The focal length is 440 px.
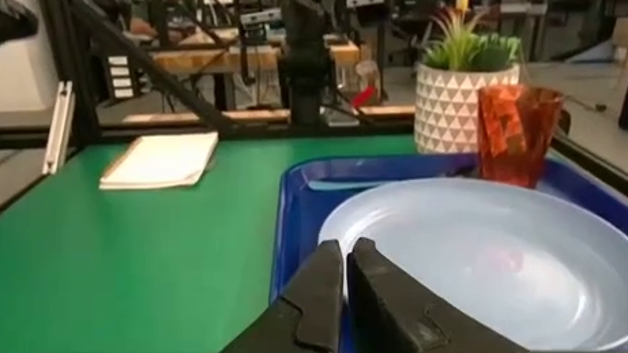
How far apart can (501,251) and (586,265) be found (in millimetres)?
66

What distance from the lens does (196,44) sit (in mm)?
1860

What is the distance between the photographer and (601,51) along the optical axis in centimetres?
500.0

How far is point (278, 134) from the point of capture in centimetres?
72.2

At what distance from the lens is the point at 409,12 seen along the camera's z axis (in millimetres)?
3769

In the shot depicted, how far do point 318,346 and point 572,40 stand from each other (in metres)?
5.85

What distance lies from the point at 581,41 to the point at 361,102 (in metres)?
5.23

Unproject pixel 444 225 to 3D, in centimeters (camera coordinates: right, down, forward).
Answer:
(12.6, 4.7, 42.3)

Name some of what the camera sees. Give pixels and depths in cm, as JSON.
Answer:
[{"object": "plate", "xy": [496, 267], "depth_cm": 37.5}]

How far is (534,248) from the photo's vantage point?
0.40 meters

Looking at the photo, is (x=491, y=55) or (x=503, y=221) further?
(x=491, y=55)

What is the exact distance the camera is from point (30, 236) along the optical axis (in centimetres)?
45.5

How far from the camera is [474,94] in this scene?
55.3cm

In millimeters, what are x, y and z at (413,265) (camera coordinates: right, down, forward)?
(85, 76, 377)

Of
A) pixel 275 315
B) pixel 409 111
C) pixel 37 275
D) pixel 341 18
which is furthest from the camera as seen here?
pixel 409 111

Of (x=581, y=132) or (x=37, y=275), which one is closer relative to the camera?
(x=37, y=275)

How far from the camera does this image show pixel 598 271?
353 millimetres

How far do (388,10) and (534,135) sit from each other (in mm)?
218
